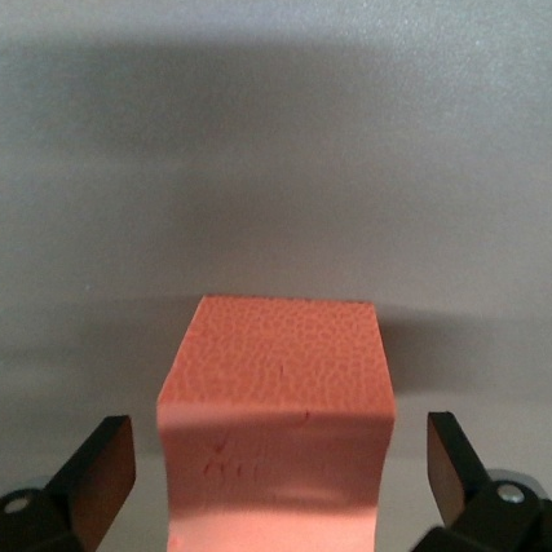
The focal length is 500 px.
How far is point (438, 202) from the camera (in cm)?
15.7
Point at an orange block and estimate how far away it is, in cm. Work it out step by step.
Position in the image: (276, 406)
Edges: (158, 424), (392, 424)
Size in pixels = 392 − 158 = 234 px
Real size ≈ 5.8 cm
Depth = focal length × real size ÷ size in pixels = 500 × 5.8 ÷ 234 = 12.4 cm
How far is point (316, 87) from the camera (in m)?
0.145
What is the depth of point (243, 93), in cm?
14.6
